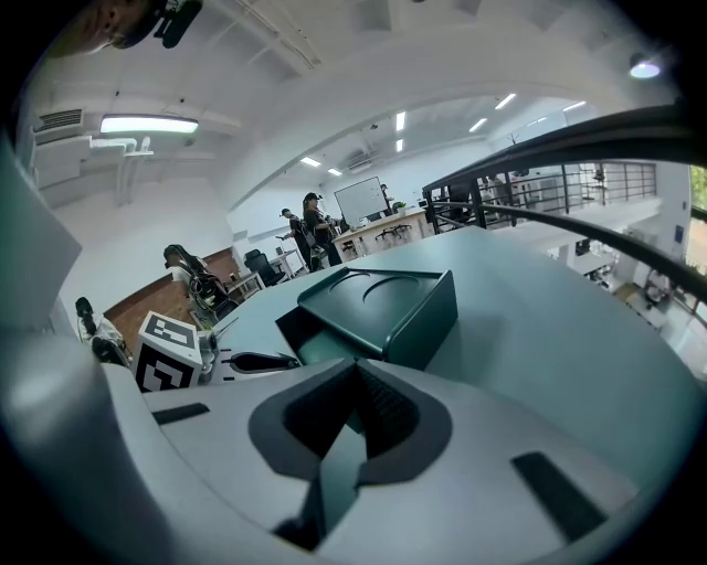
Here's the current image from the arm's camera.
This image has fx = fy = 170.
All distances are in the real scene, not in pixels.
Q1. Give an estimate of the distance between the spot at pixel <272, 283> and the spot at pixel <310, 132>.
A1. 2.74 m

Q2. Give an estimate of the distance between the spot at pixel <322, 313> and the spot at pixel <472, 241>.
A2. 0.48 m

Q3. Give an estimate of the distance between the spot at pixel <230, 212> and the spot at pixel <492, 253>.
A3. 4.21 m

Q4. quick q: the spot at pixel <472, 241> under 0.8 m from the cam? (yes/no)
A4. Yes

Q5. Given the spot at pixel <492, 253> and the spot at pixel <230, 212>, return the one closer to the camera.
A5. The spot at pixel <492, 253>

